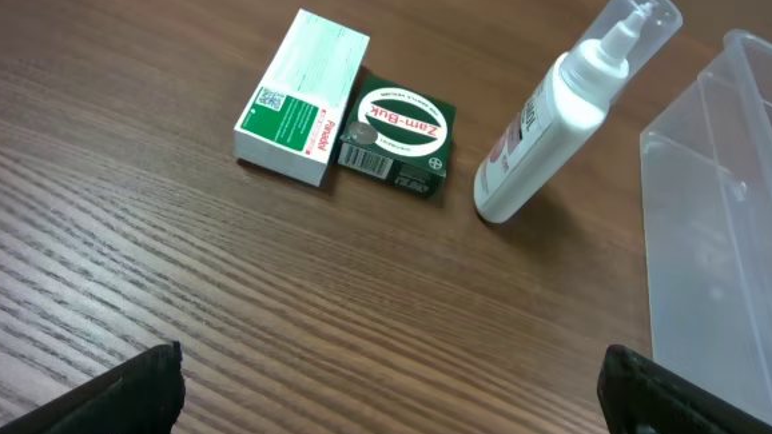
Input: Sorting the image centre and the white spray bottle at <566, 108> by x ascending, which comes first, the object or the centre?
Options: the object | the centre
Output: the centre
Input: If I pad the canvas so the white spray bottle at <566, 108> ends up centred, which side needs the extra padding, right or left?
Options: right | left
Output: right
